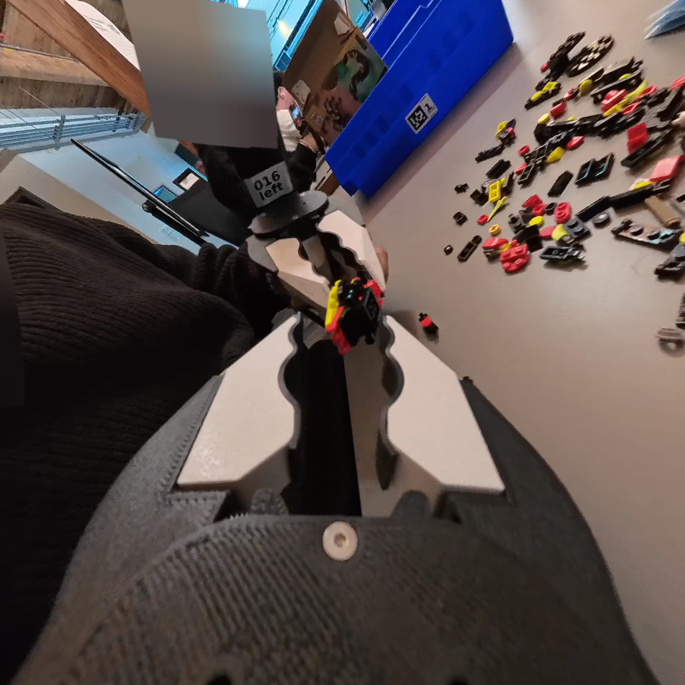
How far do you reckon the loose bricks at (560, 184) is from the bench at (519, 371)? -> roughly 14.0 cm
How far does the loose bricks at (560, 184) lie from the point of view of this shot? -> roughly 19.7 cm
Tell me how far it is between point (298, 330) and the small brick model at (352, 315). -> roughly 3.2 cm
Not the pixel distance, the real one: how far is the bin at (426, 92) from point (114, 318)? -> roughly 48.4 cm
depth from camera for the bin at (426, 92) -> roughly 40.8 cm
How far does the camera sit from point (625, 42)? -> roughly 22.5 cm
